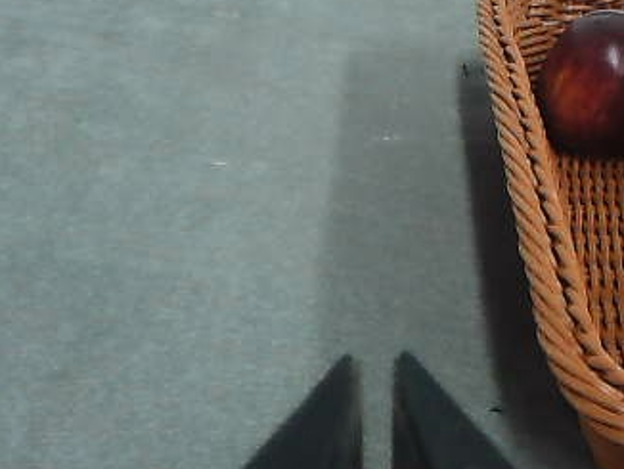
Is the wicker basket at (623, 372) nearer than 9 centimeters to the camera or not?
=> nope
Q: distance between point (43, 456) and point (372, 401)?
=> Around 9.4 centimeters.
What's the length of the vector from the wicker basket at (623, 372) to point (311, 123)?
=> That's roughly 22.9 centimeters.
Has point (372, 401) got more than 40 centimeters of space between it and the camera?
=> nope
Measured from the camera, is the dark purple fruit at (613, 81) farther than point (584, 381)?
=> yep
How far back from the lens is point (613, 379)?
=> Maybe 20.2 centimeters.
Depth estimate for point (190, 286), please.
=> 30.6 centimeters.
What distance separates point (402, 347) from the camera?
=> 29.0 centimeters.
